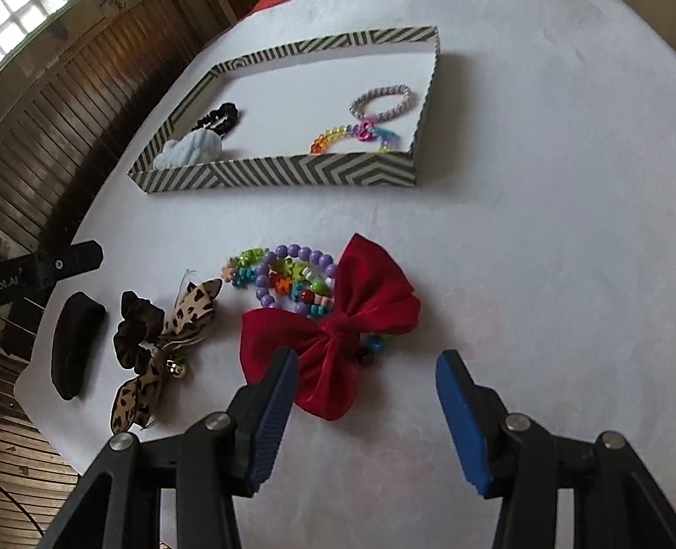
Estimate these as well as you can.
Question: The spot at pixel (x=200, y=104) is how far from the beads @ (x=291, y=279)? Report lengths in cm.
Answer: Estimated: 34.3 centimetres.

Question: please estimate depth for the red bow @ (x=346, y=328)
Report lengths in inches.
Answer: Looks like 7.2 inches.

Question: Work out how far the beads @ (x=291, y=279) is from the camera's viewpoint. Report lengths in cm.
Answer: That's 23.2 centimetres.

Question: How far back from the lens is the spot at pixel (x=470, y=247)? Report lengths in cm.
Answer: 20.7 centimetres or so.

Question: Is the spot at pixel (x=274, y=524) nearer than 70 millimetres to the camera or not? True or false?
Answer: false

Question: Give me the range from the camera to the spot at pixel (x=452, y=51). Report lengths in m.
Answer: Roughly 0.315 metres.

